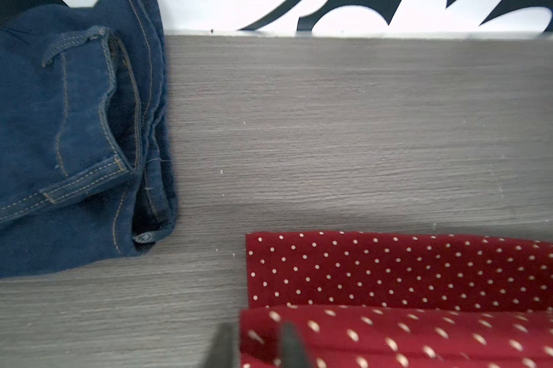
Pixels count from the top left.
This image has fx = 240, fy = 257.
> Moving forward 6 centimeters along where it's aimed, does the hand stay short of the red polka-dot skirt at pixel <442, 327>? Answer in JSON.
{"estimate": false}
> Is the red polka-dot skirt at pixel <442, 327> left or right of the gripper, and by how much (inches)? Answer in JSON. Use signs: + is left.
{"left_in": -4.2}
